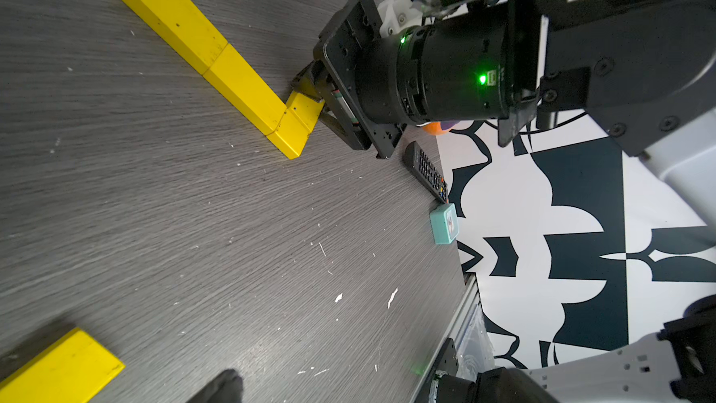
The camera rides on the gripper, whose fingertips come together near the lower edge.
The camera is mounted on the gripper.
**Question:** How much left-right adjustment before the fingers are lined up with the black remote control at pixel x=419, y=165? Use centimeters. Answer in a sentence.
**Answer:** The left/right displacement of the black remote control at pixel x=419, y=165 relative to the tool tip is 9.0 cm to the right.

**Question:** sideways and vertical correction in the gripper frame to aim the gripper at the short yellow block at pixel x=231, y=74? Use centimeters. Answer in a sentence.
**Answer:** The alignment correction needed for the short yellow block at pixel x=231, y=74 in the gripper frame is 10.4 cm to the left and 9.6 cm up.

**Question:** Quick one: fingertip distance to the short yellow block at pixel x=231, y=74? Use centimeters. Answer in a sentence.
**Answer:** The short yellow block at pixel x=231, y=74 lies roughly 22.7 cm from the fingertips.

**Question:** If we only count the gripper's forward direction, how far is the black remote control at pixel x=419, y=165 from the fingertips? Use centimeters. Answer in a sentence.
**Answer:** Only counting the approach direction, the black remote control at pixel x=419, y=165 is forward of the fingertip plane by 38.6 cm.

